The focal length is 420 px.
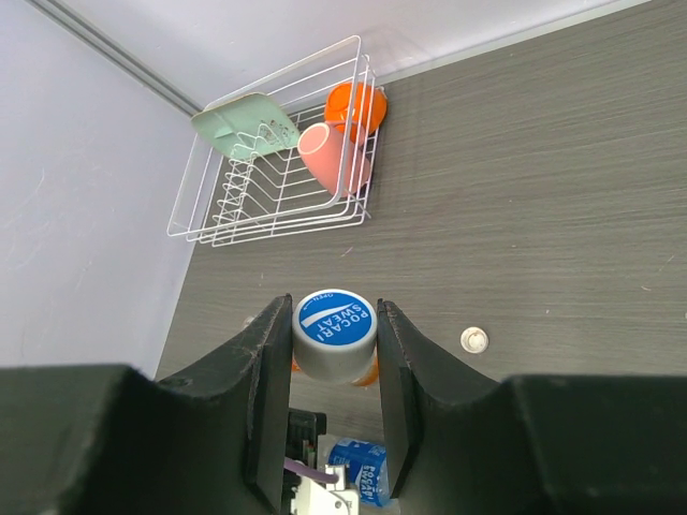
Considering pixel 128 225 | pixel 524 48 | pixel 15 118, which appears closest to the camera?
pixel 524 48

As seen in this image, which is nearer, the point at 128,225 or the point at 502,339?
the point at 502,339

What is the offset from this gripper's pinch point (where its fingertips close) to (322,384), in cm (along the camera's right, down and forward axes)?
(-3.0, 16.7, 46.0)

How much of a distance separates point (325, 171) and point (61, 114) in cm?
55.2

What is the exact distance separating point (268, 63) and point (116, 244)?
0.480 metres

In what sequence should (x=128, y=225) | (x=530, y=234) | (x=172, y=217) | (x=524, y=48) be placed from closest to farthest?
(x=530, y=234) < (x=524, y=48) < (x=128, y=225) < (x=172, y=217)

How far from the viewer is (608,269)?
0.450 meters

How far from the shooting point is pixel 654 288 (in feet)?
1.381

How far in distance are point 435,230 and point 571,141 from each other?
0.203 metres

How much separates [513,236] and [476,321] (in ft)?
0.382

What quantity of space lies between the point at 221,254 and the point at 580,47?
70.1 cm

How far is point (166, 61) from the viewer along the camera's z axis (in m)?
0.878

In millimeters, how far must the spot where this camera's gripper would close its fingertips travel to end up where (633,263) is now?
422

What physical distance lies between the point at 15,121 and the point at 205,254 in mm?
400

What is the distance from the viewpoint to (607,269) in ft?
1.479

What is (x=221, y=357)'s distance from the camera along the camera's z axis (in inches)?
3.43

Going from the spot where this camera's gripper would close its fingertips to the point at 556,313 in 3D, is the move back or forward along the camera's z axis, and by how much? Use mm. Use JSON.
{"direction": "forward", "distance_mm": 316}

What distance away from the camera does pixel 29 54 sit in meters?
0.747

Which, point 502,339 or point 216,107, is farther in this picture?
point 216,107

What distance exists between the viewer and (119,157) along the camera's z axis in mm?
872

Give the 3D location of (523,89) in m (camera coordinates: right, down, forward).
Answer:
(0.251, -0.236, 0.588)

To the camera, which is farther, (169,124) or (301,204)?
(169,124)

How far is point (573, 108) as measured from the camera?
1.758 ft

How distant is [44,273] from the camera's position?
2.487 feet

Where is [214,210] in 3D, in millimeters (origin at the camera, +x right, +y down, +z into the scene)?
(-288, -102, 922)

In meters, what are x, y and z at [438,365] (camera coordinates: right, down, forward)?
(0.019, 0.022, 0.086)

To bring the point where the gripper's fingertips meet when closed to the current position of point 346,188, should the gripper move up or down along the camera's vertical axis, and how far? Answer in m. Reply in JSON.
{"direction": "up", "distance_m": 0.115}
